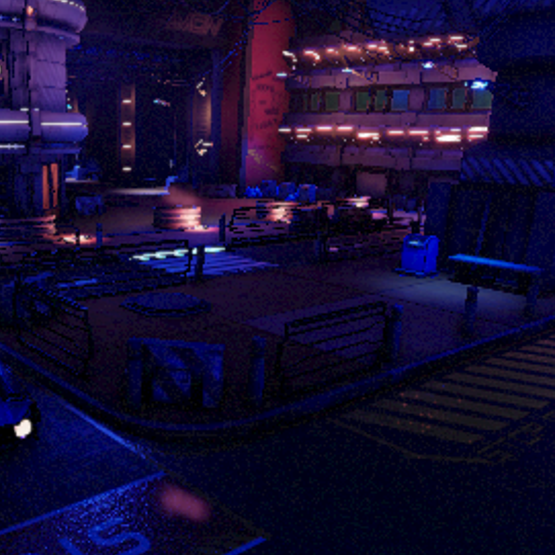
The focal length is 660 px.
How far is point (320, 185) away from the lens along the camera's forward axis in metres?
45.2

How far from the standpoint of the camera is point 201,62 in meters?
44.3

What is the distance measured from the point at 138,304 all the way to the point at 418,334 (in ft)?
20.6

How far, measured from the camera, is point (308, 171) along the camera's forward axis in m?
46.0

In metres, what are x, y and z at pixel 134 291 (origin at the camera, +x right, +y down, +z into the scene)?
(-3.78, 0.43, 16.58)

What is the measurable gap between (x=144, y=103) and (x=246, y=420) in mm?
44436

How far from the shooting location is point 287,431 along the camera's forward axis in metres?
9.65

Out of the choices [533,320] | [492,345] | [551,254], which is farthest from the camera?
[551,254]

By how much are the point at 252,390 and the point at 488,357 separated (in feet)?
20.0

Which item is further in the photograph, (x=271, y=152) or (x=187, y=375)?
(x=271, y=152)

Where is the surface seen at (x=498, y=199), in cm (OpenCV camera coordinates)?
(619, -212, 2041)

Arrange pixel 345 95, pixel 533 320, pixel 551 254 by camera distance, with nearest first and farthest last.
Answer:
pixel 533 320 < pixel 551 254 < pixel 345 95

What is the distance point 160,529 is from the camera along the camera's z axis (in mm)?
6874

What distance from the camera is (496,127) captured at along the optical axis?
69.5ft

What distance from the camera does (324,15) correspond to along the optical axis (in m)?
43.9

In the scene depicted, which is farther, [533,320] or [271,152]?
[271,152]

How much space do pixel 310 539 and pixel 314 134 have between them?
126 ft

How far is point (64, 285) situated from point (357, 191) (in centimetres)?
2829

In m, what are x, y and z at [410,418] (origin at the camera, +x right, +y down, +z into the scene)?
(2.00, 2.26, 10.49)

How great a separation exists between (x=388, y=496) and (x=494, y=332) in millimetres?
7874

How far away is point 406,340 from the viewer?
551 inches

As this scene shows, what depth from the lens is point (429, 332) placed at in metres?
14.7

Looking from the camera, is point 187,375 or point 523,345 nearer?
point 187,375
